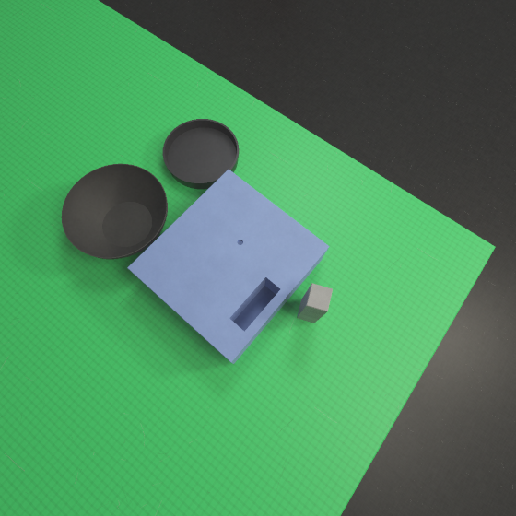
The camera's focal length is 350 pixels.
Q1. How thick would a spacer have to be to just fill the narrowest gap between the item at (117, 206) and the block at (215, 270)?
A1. 0.6 cm

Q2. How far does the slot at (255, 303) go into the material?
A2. 4.6 cm

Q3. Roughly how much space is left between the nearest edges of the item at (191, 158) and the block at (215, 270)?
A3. 1.6 cm

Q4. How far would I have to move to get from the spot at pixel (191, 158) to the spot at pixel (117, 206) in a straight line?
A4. 14.3 cm

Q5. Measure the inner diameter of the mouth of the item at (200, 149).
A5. 11.7 cm

